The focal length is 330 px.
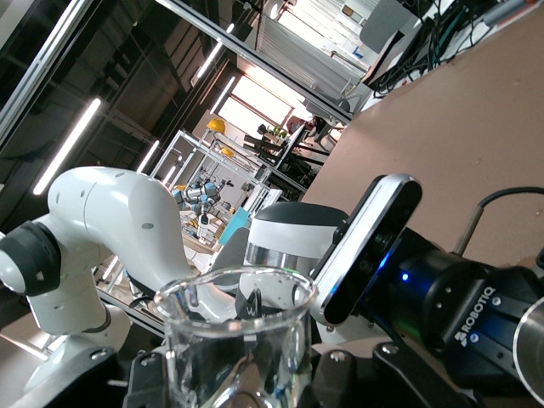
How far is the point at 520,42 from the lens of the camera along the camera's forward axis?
53.4 centimetres

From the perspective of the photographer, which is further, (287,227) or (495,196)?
(495,196)

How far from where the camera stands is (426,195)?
0.53 m

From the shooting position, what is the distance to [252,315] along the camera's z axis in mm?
139

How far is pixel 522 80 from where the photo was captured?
468 mm

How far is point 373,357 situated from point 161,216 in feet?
1.03

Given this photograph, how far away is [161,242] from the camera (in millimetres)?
365

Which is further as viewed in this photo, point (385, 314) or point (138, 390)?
point (385, 314)

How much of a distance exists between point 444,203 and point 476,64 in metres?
0.35

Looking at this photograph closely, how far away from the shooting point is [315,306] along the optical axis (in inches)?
7.09

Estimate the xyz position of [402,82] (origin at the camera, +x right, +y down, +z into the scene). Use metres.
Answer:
(0.412, -0.392, 1.046)

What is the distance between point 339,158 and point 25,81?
3.997 feet

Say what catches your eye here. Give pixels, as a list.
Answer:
- clear glass cup [235,337]

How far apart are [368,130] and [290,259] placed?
0.89 meters

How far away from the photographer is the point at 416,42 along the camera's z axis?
3.346 ft

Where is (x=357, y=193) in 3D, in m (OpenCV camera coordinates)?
(0.208, -0.030, 0.820)

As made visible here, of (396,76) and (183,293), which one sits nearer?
(183,293)

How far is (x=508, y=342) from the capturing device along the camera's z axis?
0.14 meters
